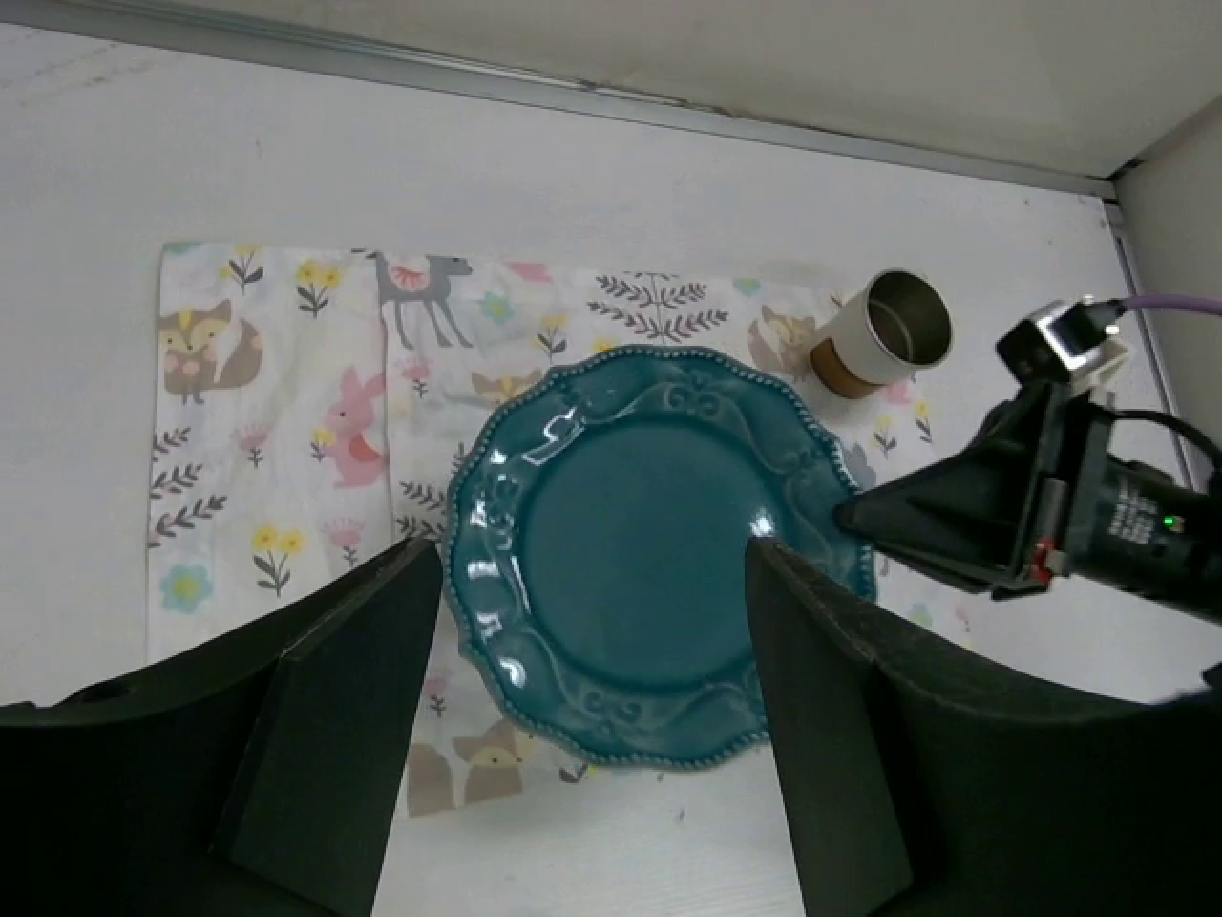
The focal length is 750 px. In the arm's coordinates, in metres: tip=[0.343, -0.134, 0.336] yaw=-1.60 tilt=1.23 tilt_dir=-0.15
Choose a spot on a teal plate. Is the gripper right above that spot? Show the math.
Teal plate: pixel (613, 491)
Going straight down, the gripper lands at: (460, 639)
Gap right in the picture ~ 0.067 m
Gap up in the picture ~ 0.071 m
Picture right, in the arm's axes = (cos(yaw), sin(yaw)) = (cos(-1.60), sin(-1.60)) = (-0.029, -1.000)
Picture up, in the arm's axes = (-sin(yaw), cos(yaw)) = (1.000, -0.029)
Move = gap right * picture right + gap up * picture up = 0.067 * (-0.029, -1.000) + 0.071 * (1.000, -0.029) = (0.069, -0.069) m
New position = tip + move = (0.343, -0.134) + (0.069, -0.069) = (0.412, -0.203) m
Distance to move = sqrt(0.069**2 + (-0.069)**2) = 0.098 m
Lined up (within 0.02 m)? 0.098 >= 0.02, so no
